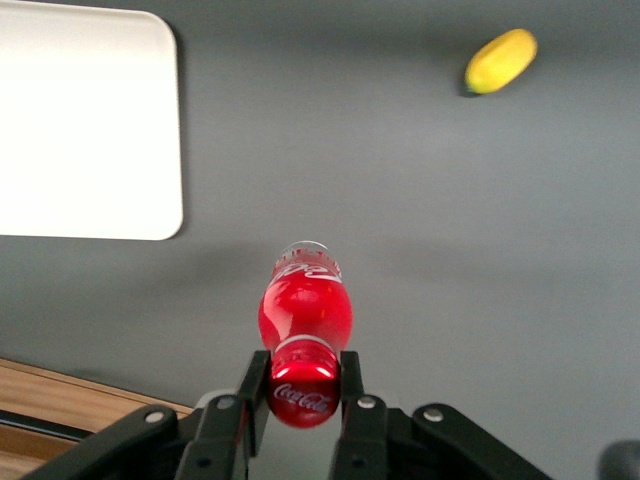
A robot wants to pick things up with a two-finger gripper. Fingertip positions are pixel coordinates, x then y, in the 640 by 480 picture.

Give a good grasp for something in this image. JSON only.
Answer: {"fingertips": [[481, 39], [510, 86]]}

